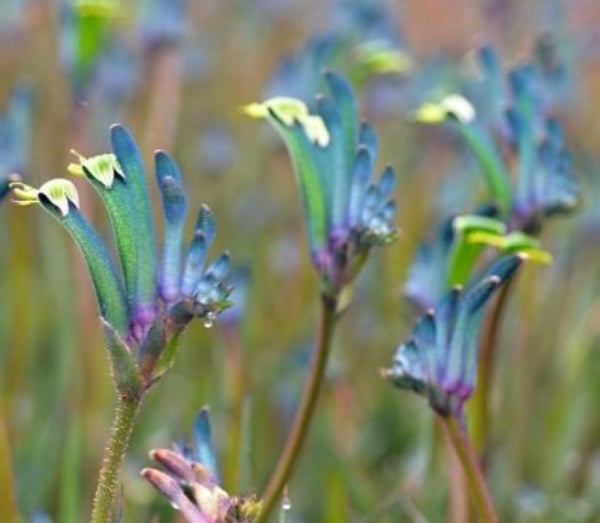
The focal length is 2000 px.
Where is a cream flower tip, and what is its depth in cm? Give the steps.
Pixel: (292, 116)
Edges: (248, 104), (328, 132)
Apparent size = sqrt((328 - 248)**2 + (132 - 104)**2) = 85 px
True size ~ 1.6 cm
Depth = focal length * true size / apparent size = 2000 * 1.6 / 85 = 37.6 cm
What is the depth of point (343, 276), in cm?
38.2
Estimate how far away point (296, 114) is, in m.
0.38
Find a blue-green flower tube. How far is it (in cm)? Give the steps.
Pixel: (142, 224)
Edges: (122, 126), (150, 324)
Apparent size = sqrt((150 - 122)**2 + (324 - 126)**2) = 200 px
True size ~ 3.4 cm
Depth = focal length * true size / apparent size = 2000 * 3.4 / 200 = 34.0 cm
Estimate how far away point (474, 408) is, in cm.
41.9
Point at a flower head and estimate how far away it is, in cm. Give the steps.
Pixel: (138, 273)
Edges: (112, 127), (170, 363)
Apparent size = sqrt((170 - 112)**2 + (363 - 127)**2) = 243 px
True size ~ 4.1 cm
Depth = focal length * true size / apparent size = 2000 * 4.1 / 243 = 33.7 cm
